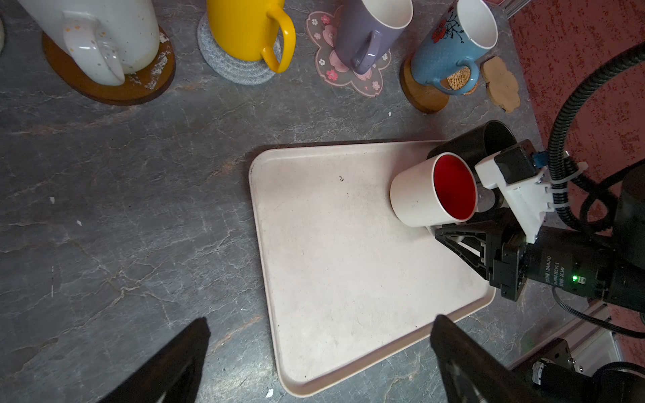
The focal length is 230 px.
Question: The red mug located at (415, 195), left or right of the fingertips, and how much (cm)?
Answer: Right 12.9 cm

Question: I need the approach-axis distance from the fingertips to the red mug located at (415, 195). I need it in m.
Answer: Roughly 0.213 m

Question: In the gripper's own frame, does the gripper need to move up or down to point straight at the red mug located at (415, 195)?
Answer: Down

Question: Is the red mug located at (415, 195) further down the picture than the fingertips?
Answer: No

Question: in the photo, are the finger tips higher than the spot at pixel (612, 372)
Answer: Yes

